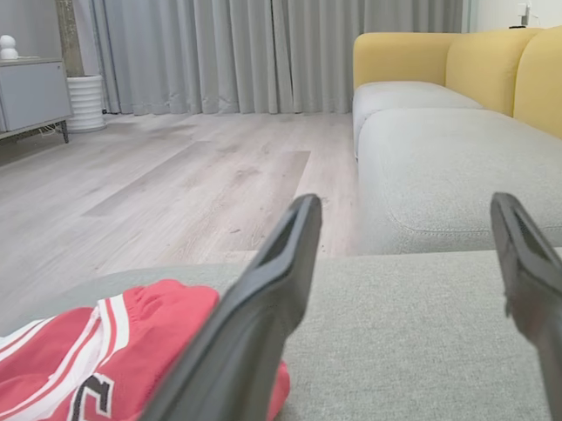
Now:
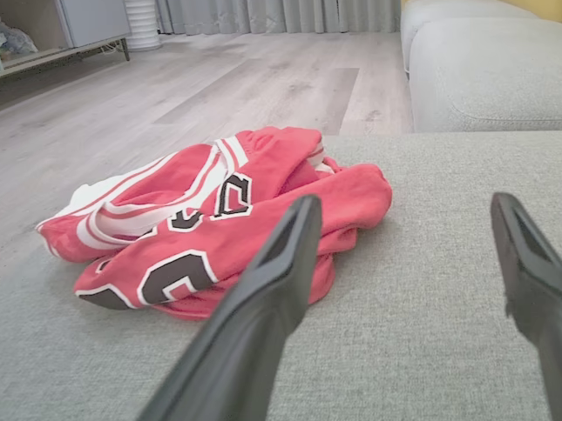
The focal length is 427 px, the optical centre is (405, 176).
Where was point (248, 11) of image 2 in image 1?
[201, 92]
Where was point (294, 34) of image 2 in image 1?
[247, 114]
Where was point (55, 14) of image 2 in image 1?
out of view
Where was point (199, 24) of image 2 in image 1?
[149, 104]
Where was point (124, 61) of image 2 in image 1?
[62, 143]
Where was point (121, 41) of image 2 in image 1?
[61, 123]
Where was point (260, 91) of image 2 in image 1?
[205, 177]
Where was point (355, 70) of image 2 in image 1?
[307, 154]
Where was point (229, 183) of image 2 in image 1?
[85, 391]
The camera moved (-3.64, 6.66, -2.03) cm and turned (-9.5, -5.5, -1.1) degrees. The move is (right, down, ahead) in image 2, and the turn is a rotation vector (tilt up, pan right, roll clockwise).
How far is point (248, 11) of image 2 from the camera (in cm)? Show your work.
Match in image 1: (201, 92)
Lens distortion: small
With the camera's turn undone = (201, 92) rotated by (9.5, 5.5, 1.1) degrees = (243, 17)
Disparity in y = 17 - 11 = 6 px, too small to triangulate
Depth by eye ≈ 356.6 cm
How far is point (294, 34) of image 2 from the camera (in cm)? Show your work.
Match in image 1: (247, 114)
Lens distortion: small
With the camera's turn undone = (247, 114) rotated by (9.5, 5.5, 1.1) degrees = (289, 40)
Disparity in y = 40 - 34 = 6 px, too small to triangulate
Depth by eye ≈ 352.3 cm
